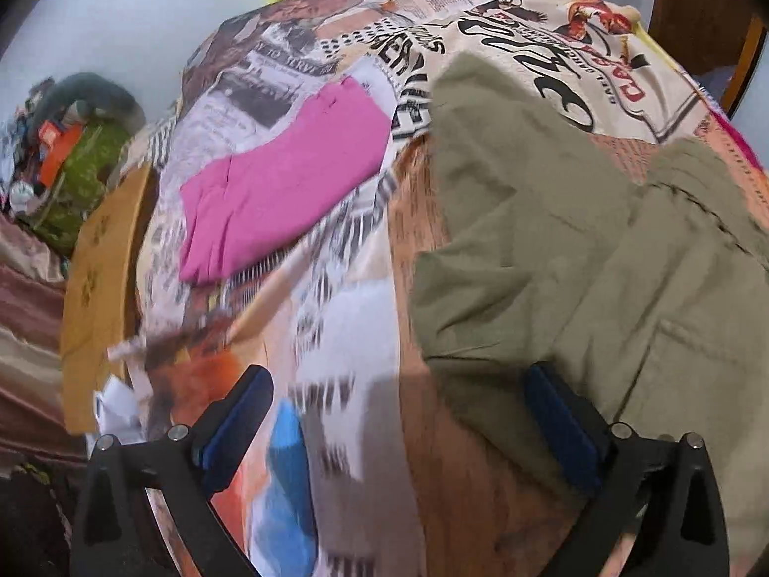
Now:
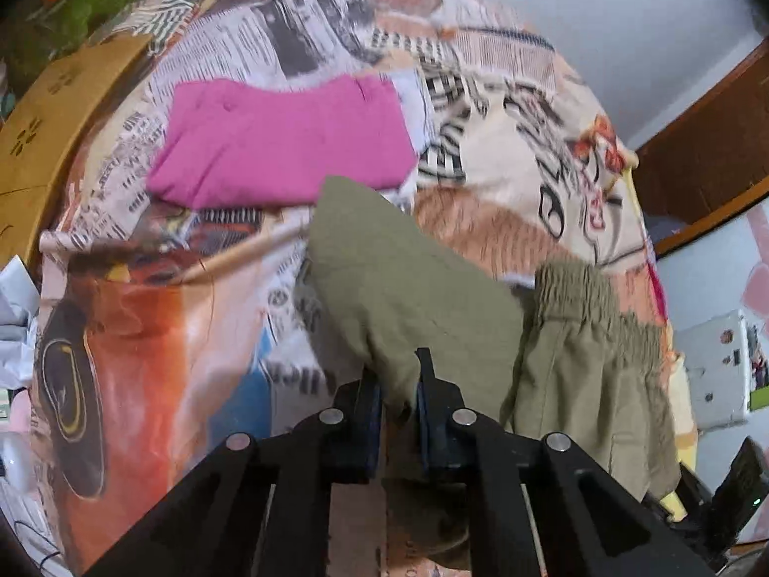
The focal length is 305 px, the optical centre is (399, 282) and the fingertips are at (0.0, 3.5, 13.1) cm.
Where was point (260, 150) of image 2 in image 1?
[259, 203]
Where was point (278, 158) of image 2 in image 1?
[275, 201]
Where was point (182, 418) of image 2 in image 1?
[250, 464]
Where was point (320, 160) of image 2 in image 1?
[311, 183]
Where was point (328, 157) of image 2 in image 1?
[317, 176]
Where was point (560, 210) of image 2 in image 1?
[575, 96]
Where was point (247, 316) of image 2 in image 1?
[288, 351]
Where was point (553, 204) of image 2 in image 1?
[562, 94]
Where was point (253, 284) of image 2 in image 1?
[289, 319]
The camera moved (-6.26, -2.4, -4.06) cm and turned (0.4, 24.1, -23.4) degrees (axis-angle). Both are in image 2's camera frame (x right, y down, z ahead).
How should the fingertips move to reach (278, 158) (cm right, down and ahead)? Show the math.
In image 1: (275, 201)
Lens distortion: large, but it mostly cancels out here
With the camera's turn undone = (275, 201) rotated by (-0.4, -24.1, 23.4) degrees = (150, 94)
Parallax in x = 150 - 278 = -128 px
Pixels from centre = 150 - 399 = -249 px
Depth = (focal length × move right - pixels from centre × move ahead) / parallax = (305 × (-6.26) - (-249) × (-4.06)) / (-128) = (-1909.3 - 1010.94) / (-128) = -2920.24 / (-128) = 22.8 cm
Right of the camera ≈ -10.3 cm
Down from the camera ≈ -10.4 cm
Offset = (right, down, depth) - fingertips = (-10.3, -10.4, 22.8) - (0.0, 3.5, 13.1) = (-10.3, -13.9, 9.7) cm
Would the fingertips close on that exact spot? no
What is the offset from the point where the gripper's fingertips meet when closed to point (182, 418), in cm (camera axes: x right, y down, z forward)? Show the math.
In image 1: (250, 464)
Lens distortion: large, but it mostly cancels out here
With the camera's turn undone = (250, 464) rotated by (-0.4, -24.1, 23.4) degrees = (-74, 411)
Parallax in x = -74 - 182 = -256 px
Pixels from centre = -74 - 399 = -473 px
Depth = (focal length × move right - pixels from centre × move ahead) / parallax = (305 × (-6.26) - (-473) × (-4.06)) / (-256) = (-1909.3 - 1920.38) / (-256) = -3829.68 / (-256) = 15.0 cm
Right of the camera ≈ -14.5 cm
Down from the camera ≈ 9.1 cm
Offset = (right, down, depth) - fingertips = (-14.5, 9.1, 15.0) - (0.0, 3.5, 13.1) = (-14.5, 5.6, 1.9) cm
Would the fingertips close on that exact spot? no
